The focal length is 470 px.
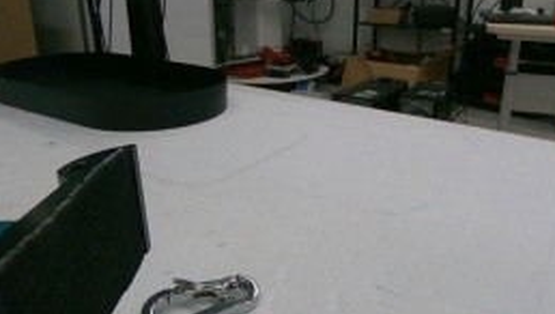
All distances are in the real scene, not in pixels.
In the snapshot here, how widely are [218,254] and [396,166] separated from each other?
0.161 m

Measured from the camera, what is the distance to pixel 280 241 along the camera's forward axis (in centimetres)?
25.0

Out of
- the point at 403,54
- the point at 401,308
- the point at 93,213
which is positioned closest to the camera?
the point at 93,213

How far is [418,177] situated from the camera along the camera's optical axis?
1.065 ft

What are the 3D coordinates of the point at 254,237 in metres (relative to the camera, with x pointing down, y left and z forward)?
(0.043, 0.012, 0.256)

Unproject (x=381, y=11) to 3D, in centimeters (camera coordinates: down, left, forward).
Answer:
(-101.8, -73.4, 320.0)

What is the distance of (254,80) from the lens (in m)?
3.169

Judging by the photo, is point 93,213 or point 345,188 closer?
point 93,213

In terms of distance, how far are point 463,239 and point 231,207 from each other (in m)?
0.135

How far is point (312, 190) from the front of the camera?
30.8 cm

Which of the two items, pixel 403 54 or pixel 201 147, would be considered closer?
pixel 201 147

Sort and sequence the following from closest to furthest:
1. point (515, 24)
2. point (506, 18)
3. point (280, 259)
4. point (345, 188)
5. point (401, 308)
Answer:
point (401, 308) < point (280, 259) < point (345, 188) < point (515, 24) < point (506, 18)

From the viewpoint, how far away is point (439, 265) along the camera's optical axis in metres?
0.227

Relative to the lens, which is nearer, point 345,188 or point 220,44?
point 345,188

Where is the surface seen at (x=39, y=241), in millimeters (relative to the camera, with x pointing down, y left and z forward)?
(11, 32, 65)

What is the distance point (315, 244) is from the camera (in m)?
0.248

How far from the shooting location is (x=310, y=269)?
227mm

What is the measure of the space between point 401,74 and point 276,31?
118.7 centimetres

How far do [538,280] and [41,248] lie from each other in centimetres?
21.8

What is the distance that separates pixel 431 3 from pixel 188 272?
3396mm

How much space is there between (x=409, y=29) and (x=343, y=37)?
1.759ft

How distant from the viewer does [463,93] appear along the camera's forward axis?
109.15 inches

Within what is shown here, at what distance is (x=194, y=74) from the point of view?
551 millimetres
